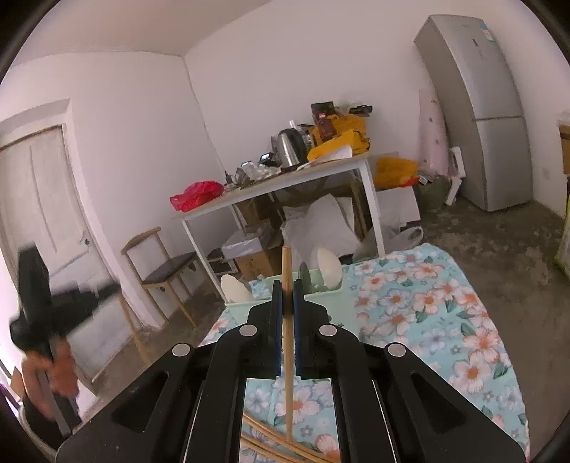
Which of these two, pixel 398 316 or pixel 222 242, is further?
pixel 222 242

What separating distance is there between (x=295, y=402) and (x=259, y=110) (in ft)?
7.789

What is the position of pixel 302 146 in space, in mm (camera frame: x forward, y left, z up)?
(994, -53, 419)

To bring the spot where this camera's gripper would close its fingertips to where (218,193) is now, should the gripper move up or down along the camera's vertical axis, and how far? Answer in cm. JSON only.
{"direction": "up", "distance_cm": 28.6}

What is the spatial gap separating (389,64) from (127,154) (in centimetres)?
247.0

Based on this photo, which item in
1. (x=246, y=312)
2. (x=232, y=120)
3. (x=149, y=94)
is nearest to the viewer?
(x=246, y=312)

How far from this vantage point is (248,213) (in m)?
1.918

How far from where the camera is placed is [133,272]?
1302 mm

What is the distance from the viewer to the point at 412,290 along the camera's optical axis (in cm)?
36.3

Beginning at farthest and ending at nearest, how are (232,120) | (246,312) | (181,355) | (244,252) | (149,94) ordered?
(232,120)
(149,94)
(244,252)
(246,312)
(181,355)

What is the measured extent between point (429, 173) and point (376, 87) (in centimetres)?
92.9

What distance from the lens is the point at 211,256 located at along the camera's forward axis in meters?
1.977

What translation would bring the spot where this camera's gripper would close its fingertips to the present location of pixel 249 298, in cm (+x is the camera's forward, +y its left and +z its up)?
(18.4, 6.4, -6.0)

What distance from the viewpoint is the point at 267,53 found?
5.616 feet

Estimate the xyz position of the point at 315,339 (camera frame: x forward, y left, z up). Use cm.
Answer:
(7.8, -1.0, -4.1)

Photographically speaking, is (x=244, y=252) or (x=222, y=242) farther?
(x=222, y=242)

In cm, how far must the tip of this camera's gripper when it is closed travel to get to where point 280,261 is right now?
141.4

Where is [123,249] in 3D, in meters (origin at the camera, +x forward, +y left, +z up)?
(1.214, 1.192, -0.109)

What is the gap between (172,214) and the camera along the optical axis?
178.1 cm

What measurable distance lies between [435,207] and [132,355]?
8.962 ft

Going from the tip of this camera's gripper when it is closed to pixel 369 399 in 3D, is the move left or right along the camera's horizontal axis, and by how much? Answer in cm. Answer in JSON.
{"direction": "right", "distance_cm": 2.1}

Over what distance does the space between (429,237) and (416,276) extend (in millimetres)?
1184

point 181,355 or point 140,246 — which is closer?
point 181,355

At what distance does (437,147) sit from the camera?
1.520 meters

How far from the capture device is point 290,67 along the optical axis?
172.9 cm

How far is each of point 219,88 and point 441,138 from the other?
2.407 m

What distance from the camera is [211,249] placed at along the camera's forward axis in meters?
2.133
